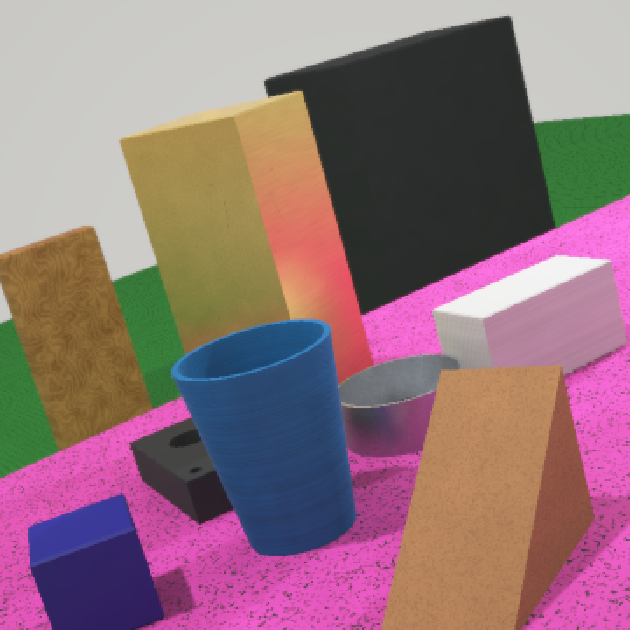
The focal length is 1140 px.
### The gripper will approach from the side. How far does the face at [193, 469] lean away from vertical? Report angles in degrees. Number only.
88

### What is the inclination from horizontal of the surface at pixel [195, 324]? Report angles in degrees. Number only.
90

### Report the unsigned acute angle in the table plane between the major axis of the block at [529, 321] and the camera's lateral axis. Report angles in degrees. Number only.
31

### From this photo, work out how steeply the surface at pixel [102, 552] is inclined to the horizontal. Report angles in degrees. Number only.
89

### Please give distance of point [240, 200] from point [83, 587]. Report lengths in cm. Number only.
22.1

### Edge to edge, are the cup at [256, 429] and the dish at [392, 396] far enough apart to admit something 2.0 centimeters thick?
Yep

